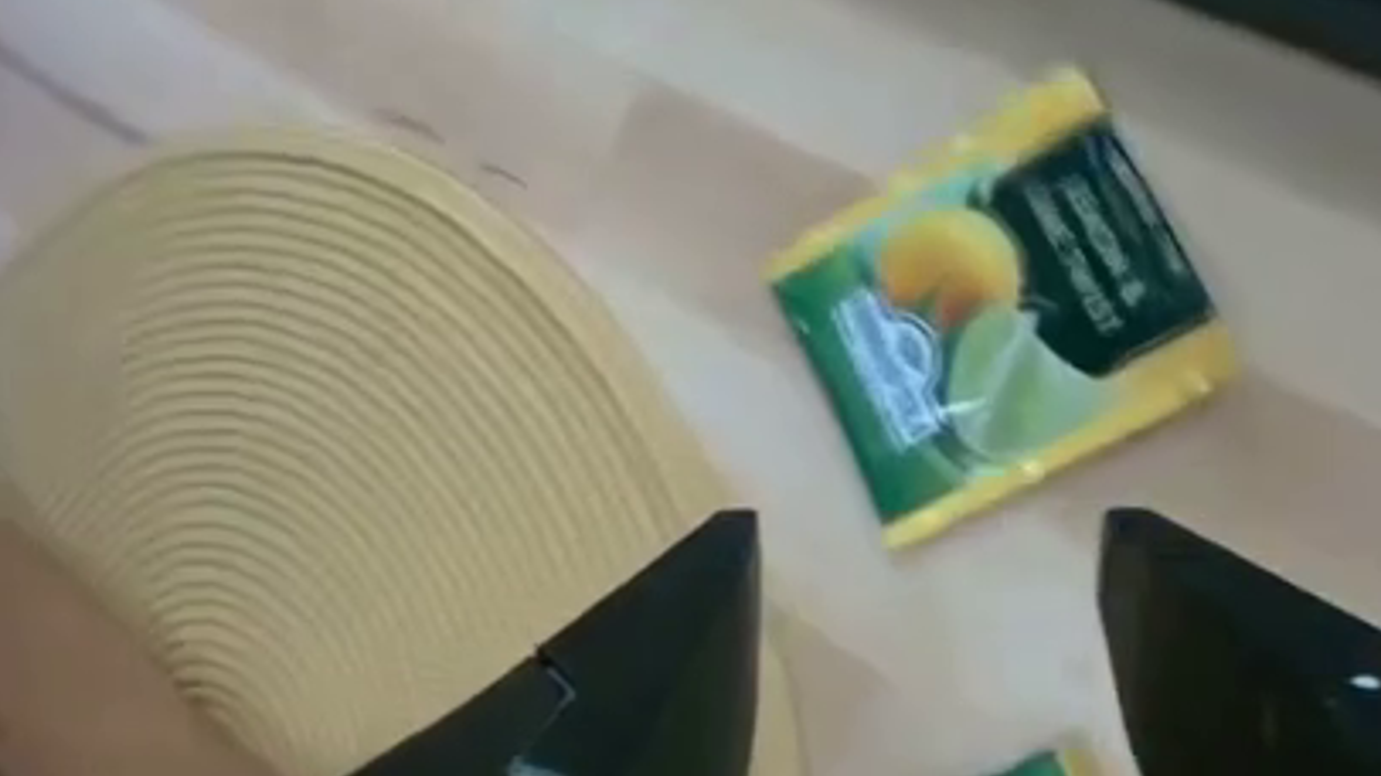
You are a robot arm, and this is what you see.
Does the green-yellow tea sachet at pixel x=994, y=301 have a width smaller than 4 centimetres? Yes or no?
no
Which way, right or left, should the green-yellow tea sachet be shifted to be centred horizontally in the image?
left
